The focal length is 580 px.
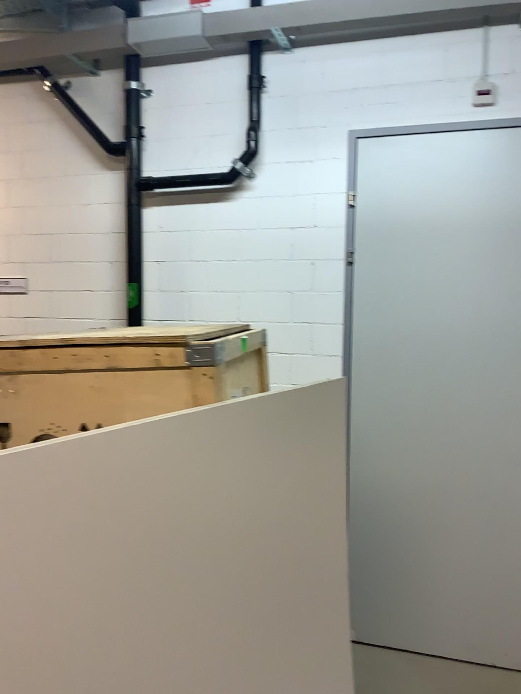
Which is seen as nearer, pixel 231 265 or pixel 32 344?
pixel 32 344

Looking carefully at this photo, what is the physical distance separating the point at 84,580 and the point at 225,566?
346 mm

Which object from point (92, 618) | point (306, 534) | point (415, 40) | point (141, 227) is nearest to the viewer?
point (92, 618)

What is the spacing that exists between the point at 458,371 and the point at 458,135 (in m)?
1.00

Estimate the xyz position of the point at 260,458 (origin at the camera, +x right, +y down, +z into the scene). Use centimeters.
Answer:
(0, 26, 124)

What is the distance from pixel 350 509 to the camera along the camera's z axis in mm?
2658

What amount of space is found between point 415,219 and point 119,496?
6.47 feet

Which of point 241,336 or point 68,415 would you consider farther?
point 241,336

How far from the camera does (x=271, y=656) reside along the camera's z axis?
128 centimetres

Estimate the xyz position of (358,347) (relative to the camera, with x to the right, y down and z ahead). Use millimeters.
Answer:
(446, 34, 2605)

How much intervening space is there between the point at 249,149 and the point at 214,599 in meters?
2.13

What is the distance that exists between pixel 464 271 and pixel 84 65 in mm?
2048

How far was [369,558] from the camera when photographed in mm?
2648

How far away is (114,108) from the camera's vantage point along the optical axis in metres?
2.92

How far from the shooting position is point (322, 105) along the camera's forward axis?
2611mm

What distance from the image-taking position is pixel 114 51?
2.77 m

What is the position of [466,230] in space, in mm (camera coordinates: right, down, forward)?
(879, -462, 2445)

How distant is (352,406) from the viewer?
8.61ft

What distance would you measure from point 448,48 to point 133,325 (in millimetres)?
1890

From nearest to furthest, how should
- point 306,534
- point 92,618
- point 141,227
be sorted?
point 92,618
point 306,534
point 141,227

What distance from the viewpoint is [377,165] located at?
2.54m

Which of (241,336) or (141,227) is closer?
(241,336)

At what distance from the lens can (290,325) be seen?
8.90 ft
